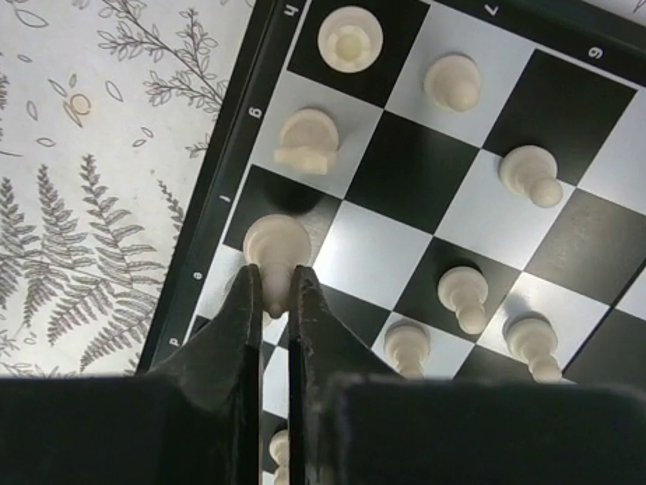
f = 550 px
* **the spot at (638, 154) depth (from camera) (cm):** 16.5
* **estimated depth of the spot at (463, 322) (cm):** 16.9
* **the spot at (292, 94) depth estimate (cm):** 16.3
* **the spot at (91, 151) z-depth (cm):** 19.4
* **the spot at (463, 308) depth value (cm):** 17.3
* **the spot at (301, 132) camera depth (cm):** 15.7
